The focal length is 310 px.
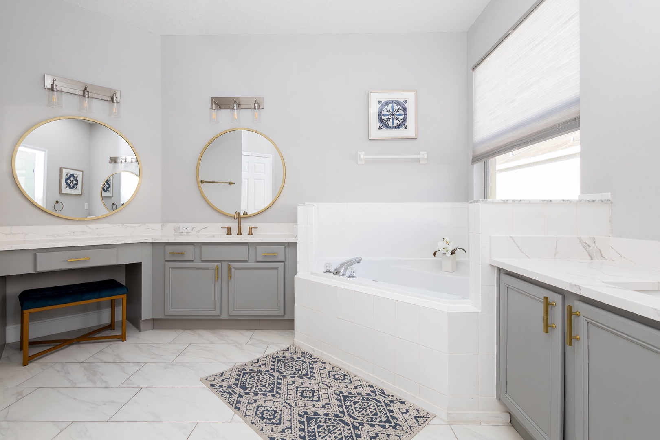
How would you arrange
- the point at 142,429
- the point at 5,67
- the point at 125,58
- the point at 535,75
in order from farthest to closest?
1. the point at 125,58
2. the point at 5,67
3. the point at 535,75
4. the point at 142,429

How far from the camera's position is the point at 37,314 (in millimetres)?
2510

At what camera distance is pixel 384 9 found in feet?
8.57

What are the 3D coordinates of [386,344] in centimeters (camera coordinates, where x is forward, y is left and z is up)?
(179, -32, -72)

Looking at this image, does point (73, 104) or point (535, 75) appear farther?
point (73, 104)

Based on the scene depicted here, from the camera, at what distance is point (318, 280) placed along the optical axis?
7.32 feet

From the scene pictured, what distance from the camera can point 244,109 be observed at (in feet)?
9.86

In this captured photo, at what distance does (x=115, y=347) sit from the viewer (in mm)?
2357

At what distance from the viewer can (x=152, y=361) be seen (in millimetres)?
2137

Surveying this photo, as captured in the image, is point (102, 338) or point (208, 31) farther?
point (208, 31)

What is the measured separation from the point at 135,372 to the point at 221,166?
1.83 m

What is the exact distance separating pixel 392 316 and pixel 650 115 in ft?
4.74

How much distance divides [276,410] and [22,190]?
2601 millimetres

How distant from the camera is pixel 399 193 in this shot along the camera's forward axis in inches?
115

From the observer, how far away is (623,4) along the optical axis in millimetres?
1365

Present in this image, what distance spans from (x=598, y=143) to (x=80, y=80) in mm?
3743

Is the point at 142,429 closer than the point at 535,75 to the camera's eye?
Yes

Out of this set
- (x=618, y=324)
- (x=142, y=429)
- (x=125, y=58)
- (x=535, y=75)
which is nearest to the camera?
(x=618, y=324)

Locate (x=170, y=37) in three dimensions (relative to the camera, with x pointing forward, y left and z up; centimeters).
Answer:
(299, 155, 177)

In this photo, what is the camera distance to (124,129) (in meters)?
2.85

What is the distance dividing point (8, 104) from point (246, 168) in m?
1.82

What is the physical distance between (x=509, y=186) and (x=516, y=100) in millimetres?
643

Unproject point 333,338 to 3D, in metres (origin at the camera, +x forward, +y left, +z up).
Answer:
(2.11, -0.02, -0.81)
